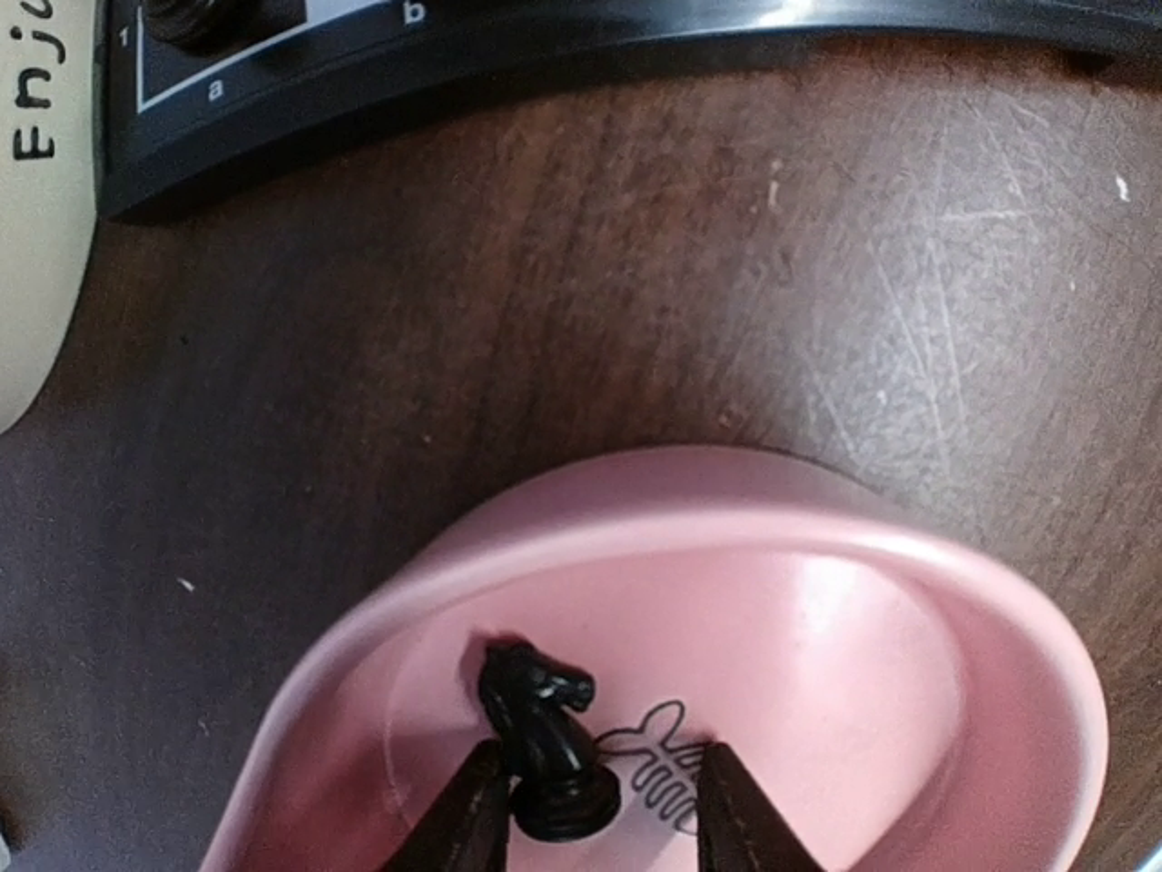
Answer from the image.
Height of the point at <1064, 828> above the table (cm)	4
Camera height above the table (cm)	9
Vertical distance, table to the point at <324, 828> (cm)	3
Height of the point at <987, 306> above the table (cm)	0
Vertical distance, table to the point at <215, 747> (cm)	0
